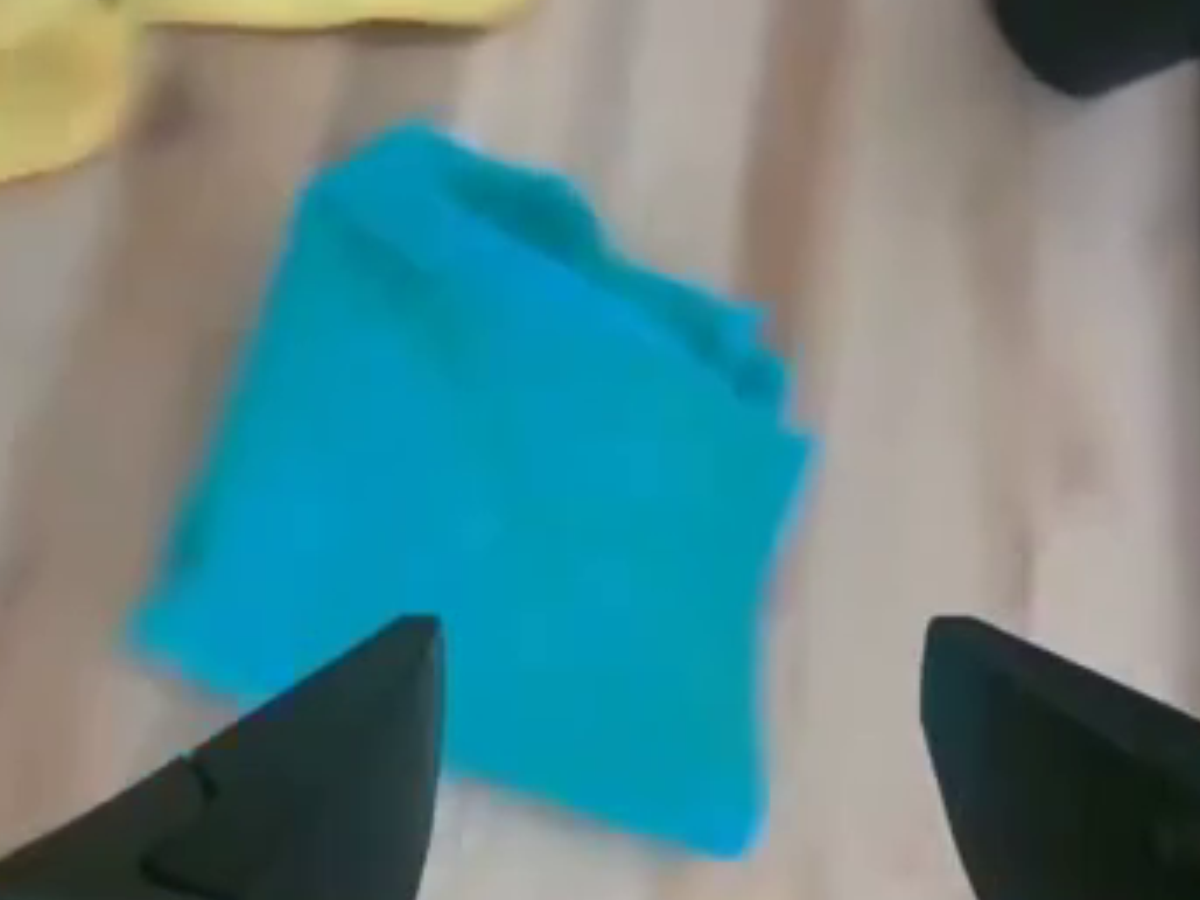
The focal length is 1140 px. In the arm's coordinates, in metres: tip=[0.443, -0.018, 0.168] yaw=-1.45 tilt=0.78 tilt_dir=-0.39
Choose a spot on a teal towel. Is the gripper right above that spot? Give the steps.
Teal towel: pixel (488, 492)
Going straight down, the gripper lands at: (287, 753)
Offset right in the image ≈ 0.041 m
Offset up in the image ≈ 0.063 m
Image right, in the arm's axes = (cos(yaw), sin(yaw)) = (cos(-1.45), sin(-1.45)) = (0.121, -0.993)
Image up, in the arm's axes = (-sin(yaw), cos(yaw)) = (0.993, 0.121)
Move = offset right × image right + offset up × image up = 0.041 × (0.121, -0.993) + 0.063 × (0.993, 0.121) = (0.068, -0.033) m
New position = tip + move = (0.443, -0.018) + (0.068, -0.033) = (0.511, -0.051) m
Distance to move = √(0.068² + (-0.033)²) = 0.076 m
Lined up (within 0.02 m)? 0.076 ≥ 0.02, so no
